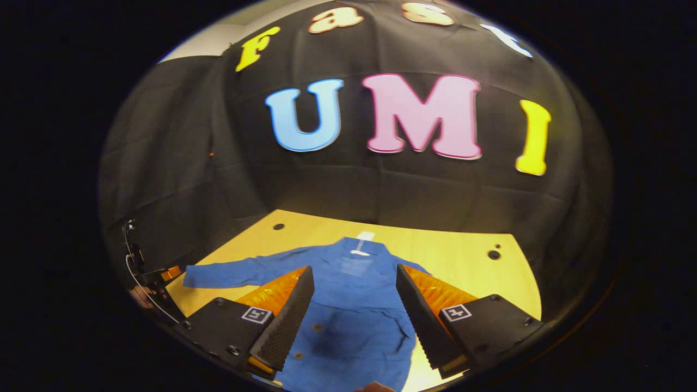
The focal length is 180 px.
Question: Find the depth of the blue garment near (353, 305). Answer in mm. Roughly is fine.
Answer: The camera is 321 millimetres from the blue garment near (353, 305).

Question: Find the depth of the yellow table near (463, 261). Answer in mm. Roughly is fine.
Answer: The camera is 432 millimetres from the yellow table near (463, 261).

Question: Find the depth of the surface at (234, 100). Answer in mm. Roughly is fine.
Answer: The camera is 577 millimetres from the surface at (234, 100).

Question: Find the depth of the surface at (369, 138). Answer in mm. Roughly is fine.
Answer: The camera is 525 millimetres from the surface at (369, 138).

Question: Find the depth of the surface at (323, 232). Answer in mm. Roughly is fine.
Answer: The camera is 671 millimetres from the surface at (323, 232).

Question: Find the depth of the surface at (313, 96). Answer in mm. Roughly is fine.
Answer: The camera is 495 millimetres from the surface at (313, 96).

